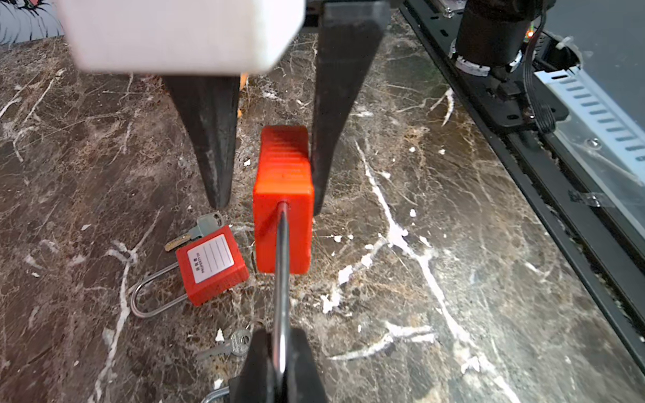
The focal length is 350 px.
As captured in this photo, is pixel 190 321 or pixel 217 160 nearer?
pixel 217 160

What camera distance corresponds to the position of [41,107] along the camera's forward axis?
39.4 centimetres

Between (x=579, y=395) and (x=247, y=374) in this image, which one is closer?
(x=247, y=374)

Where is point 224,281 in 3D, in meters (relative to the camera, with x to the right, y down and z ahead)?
(-0.074, 0.054, 0.265)

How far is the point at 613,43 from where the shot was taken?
41.9 centimetres

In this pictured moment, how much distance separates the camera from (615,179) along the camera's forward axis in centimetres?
32.0

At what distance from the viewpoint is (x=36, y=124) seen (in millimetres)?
379

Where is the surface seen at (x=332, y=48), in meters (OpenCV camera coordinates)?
(0.003, -0.045, 0.105)

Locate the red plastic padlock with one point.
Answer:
(297, 246)

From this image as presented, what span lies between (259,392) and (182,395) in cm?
20.0

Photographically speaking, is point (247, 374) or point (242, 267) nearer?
point (247, 374)

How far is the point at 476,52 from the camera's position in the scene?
14.55 inches

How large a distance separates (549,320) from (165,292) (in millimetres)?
270

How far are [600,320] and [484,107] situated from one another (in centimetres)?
18.6

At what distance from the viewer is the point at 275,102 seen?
0.39 metres

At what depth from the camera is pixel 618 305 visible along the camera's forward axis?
27.5cm

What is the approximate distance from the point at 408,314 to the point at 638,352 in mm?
134

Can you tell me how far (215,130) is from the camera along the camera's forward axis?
123mm
